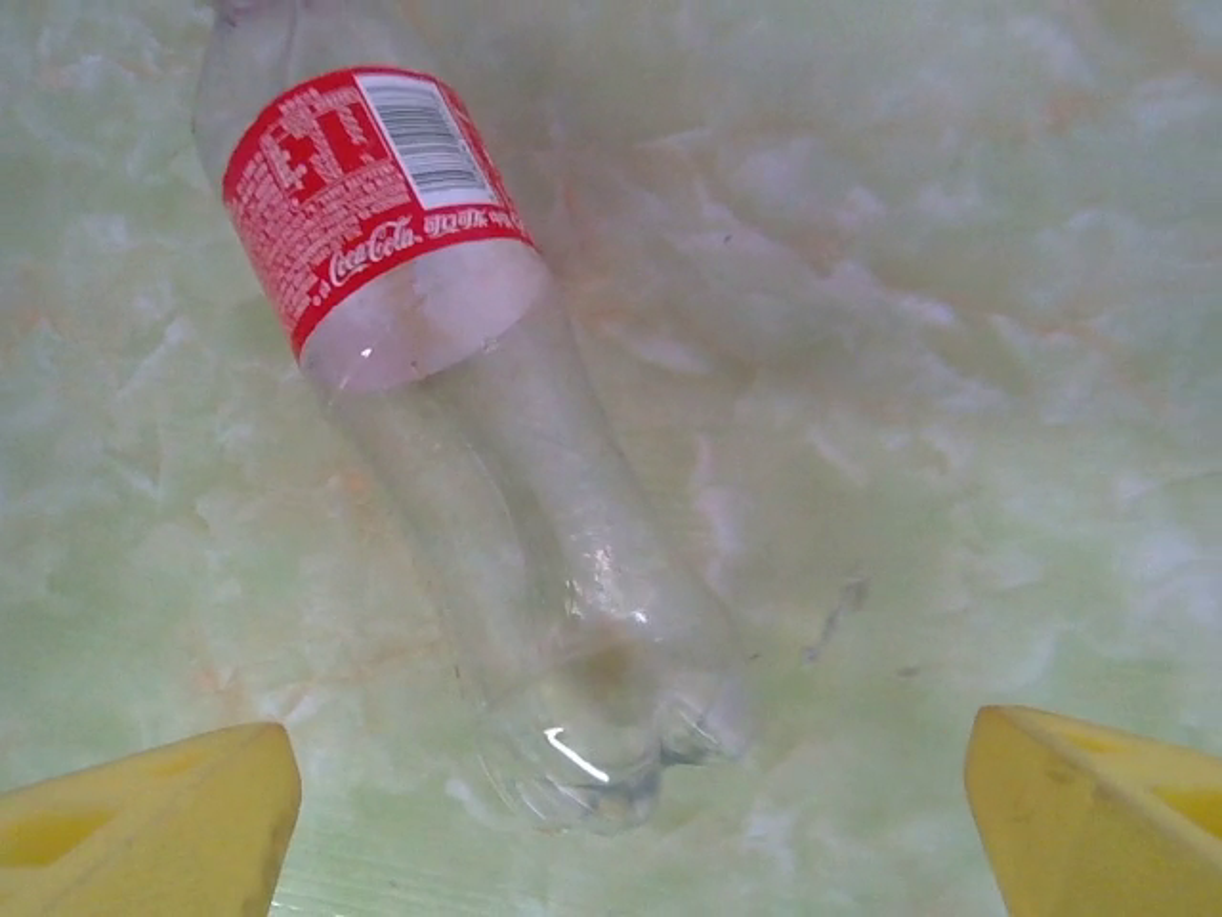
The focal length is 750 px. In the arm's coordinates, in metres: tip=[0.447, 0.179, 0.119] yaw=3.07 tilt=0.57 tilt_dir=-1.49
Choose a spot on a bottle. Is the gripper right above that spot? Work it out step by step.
Bottle: at (409, 285)
Spot straight below the gripper: (667, 650)
Error right in the image ≈ -0.044 m
Error up in the image ≈ 0.078 m
Image right, in the arm's axes = (cos(yaw), sin(yaw)) = (cos(3.07), sin(3.07)) = (-0.997, 0.072)
Image up, in the arm's axes = (-sin(yaw), cos(yaw)) = (-0.072, -0.997)
Move = error right × image right + error up × image up = -0.044 × (-0.997, 0.072) + 0.078 × (-0.072, -0.997) = (0.038, -0.081) m
Target = tip + move = (0.447, 0.179) + (0.038, -0.081) = (0.485, 0.098) m
Distance to move = √(0.038² + (-0.081)²) = 0.089 m
Lined up (within 0.02 m)? 0.089 ≥ 0.02, so no
